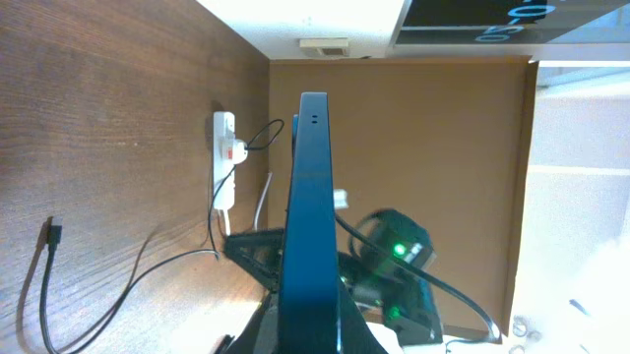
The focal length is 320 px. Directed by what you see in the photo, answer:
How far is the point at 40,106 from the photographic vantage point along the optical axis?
0.302 meters

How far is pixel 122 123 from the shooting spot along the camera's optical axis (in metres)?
0.407

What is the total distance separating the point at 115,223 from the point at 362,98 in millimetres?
770

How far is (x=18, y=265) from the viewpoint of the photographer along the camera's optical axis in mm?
288

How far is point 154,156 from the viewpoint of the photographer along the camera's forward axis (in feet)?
1.550

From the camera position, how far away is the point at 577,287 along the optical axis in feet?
7.999

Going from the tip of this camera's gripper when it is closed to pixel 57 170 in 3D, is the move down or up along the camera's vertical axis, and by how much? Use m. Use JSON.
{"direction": "up", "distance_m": 0.041}

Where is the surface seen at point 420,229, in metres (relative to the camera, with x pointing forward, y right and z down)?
(0.373, 0.123, 0.061)

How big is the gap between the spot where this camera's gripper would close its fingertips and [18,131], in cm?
33.3

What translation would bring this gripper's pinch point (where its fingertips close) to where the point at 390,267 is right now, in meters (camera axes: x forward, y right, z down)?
(0.267, 0.086, 0.069)

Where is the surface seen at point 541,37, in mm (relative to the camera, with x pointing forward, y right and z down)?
(854, 611, -378)

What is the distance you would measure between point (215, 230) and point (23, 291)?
0.401 meters

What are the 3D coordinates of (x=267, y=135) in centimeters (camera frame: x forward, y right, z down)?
(103.3, -15.6, -13.6)

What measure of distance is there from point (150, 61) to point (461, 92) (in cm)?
83.1

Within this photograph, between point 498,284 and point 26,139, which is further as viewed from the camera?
point 498,284

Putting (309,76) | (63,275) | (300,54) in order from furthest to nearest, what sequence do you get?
(309,76) → (300,54) → (63,275)

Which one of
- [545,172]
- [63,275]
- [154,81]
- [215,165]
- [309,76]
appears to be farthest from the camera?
[545,172]

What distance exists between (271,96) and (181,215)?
0.592 meters

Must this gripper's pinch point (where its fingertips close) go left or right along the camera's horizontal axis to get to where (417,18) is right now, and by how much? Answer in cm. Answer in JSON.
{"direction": "right", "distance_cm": 25.0}

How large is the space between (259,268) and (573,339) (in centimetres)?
321.8

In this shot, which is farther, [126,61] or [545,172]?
[545,172]

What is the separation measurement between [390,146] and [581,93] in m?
1.605

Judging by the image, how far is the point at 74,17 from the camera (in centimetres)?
33.0

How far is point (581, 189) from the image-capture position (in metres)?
2.311

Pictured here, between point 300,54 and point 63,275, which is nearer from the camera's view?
point 63,275

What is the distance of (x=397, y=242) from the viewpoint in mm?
346

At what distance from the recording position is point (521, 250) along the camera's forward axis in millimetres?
934
